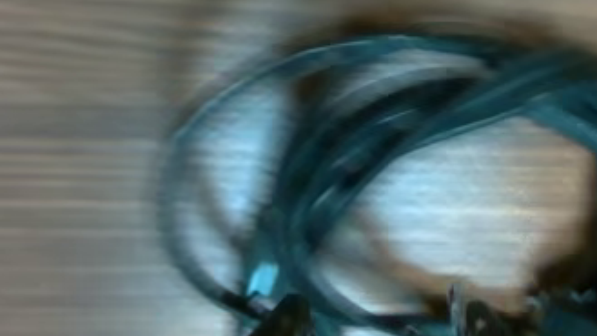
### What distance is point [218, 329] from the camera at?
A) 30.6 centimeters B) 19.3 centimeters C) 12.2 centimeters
B) 19.3 centimeters

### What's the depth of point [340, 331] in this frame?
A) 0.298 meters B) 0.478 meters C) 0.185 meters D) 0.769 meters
C) 0.185 meters

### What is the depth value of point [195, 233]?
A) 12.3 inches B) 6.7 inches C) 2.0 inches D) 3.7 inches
B) 6.7 inches

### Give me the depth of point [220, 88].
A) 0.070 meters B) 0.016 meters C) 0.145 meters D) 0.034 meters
C) 0.145 meters

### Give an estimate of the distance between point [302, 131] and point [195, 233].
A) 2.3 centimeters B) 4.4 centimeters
B) 4.4 centimeters

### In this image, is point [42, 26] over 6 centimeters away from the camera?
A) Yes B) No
A) Yes

